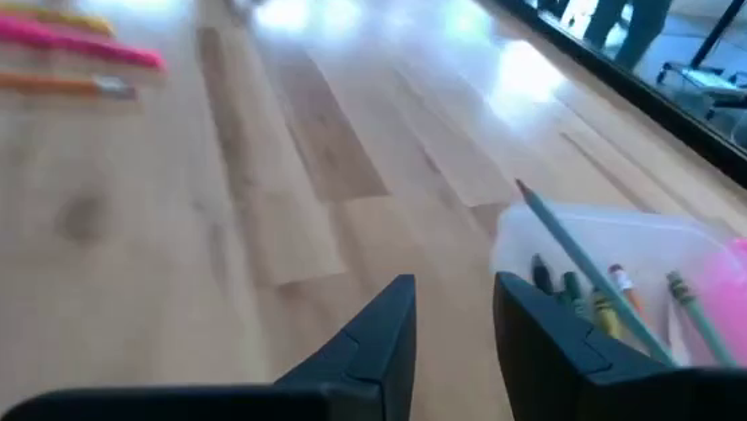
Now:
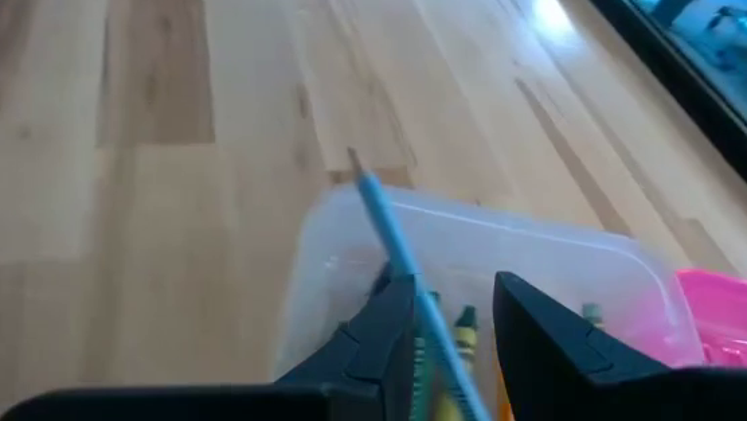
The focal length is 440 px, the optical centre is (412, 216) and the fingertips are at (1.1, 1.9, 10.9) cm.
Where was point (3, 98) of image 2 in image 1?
[251, 176]
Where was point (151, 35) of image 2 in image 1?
[316, 128]
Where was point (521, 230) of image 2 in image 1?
[644, 223]
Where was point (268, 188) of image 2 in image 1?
[435, 221]
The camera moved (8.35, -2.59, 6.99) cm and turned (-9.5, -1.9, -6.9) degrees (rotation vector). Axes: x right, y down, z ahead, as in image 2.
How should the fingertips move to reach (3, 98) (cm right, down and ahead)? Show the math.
Match in image 1: (251, 176)
Lens distortion: small
Without the rotation = (251, 176) rotated by (9.5, 1.9, 6.9) degrees = (273, 83)
Shift in x = 273 - 3 = 270 px
Pixels from centre = 273 - 412 = -139 px
Depth = (focal length × move right - pixels from centre × move ahead) / shift = (440 × 8.35 - (-139) × 6.99) / 270 = (3674 - (-971.61)) / 270 = 4645.61 / 270 = 17.2 cm
Right of the camera ≈ -16.2 cm
Down from the camera ≈ -4.7 cm
Offset = (right, down, depth) - fingertips = (-16.2, -4.7, 17.2) - (1.1, 1.9, 10.9) = (-17.3, -6.6, 6.3) cm
Would the fingertips close on that exact spot? no
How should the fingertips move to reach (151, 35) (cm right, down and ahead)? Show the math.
Match in image 1: (316, 128)
Lens distortion: small
Without the rotation = (316, 128) rotated by (9.5, 1.9, 6.9) degrees = (343, 39)
Shift in x = 343 - 151 = 192 px
Pixels from centre = 343 - 412 = -69 px
Depth = (focal length × move right - pixels from centre × move ahead) / shift = (440 × 8.35 - (-69) × 6.99) / 192 = (3674 - (-482.31)) / 192 = 4156.31 / 192 = 21.6 cm
Right of the camera ≈ -13.0 cm
Down from the camera ≈ -9.0 cm
Offset = (right, down, depth) - fingertips = (-13.0, -9.0, 21.6) - (1.1, 1.9, 10.9) = (-14.1, -10.9, 10.7) cm
Would the fingertips close on that exact spot? no
